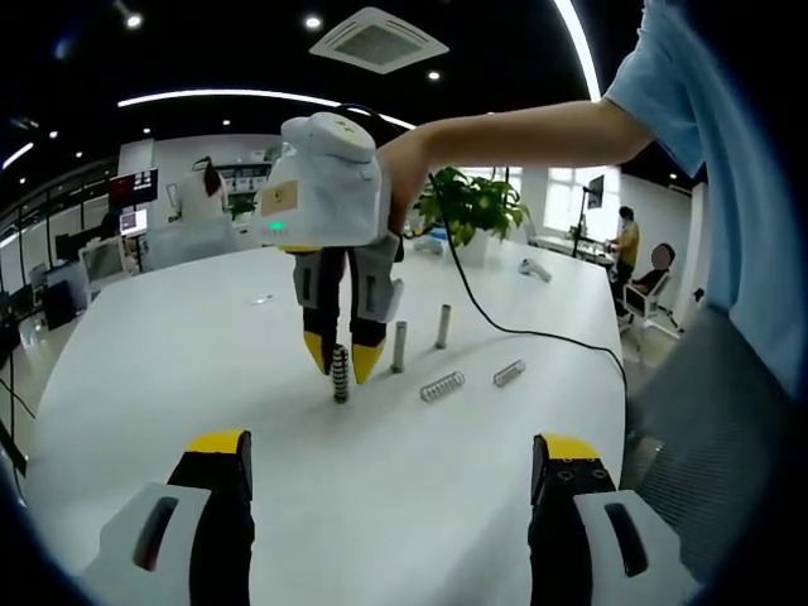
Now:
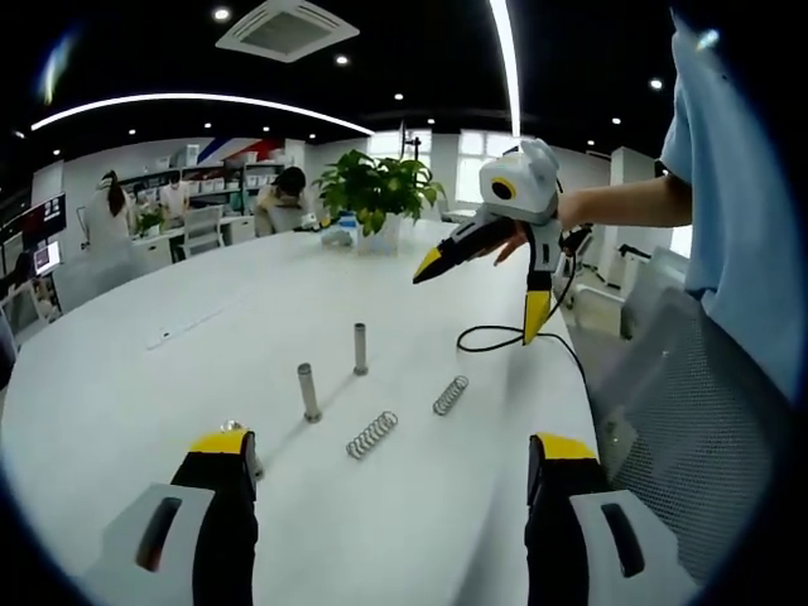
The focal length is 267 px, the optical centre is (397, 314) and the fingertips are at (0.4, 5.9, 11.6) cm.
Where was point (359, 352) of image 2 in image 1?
[442, 330]
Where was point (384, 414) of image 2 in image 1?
[455, 373]
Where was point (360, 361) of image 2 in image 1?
[441, 337]
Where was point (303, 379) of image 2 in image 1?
[399, 332]
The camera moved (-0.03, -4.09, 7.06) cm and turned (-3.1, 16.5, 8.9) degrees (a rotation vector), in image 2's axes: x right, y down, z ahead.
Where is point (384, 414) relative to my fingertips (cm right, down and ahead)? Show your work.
Same point in image 1: (455, 373)
Lens distortion: small
With the camera's turn undone = (455, 373) rotated by (3.1, -16.5, -8.9) degrees = (384, 353)
Shift in y = 353 - 414 = -61 px
Pixels from centre = 353 - 314 = 39 px
Depth = (focal length * move down - pixels from centre * move ahead) / shift = (267 * (-4.09) - 39 * 7.06) / (-61) = (-1092.03 - 275.34) / (-61) = -1367.37 / (-61) = 22.4 cm
Right of the camera ≈ -1.2 cm
Down from the camera ≈ 8.9 cm
Offset = (right, down, depth) - fingertips = (-1.2, 8.9, 22.4) - (0.4, 5.9, 11.6) = (-1.6, 3.0, 10.8) cm
Between the fingers? no
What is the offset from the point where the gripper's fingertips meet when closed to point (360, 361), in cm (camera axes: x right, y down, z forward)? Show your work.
Same point in image 1: (441, 337)
Lens distortion: small
With the camera's turn undone = (441, 337) rotated by (3.1, -16.5, -8.9) degrees = (366, 321)
Shift in y = 321 - 361 = -40 px
Pixels from centre = 321 - 314 = 7 px
Depth = (focal length * move down - pixels from centre * move ahead) / shift = (267 * (-4.09) - 7 * 7.06) / (-40) = (-1092.03 - 49.42) / (-40) = -1141.45 / (-40) = 28.5 cm
Right of the camera ≈ -4.0 cm
Down from the camera ≈ 5.2 cm
Offset = (right, down, depth) - fingertips = (-4.0, 5.2, 28.5) - (0.4, 5.9, 11.6) = (-4.4, -0.7, 16.9) cm
Between the fingers? no
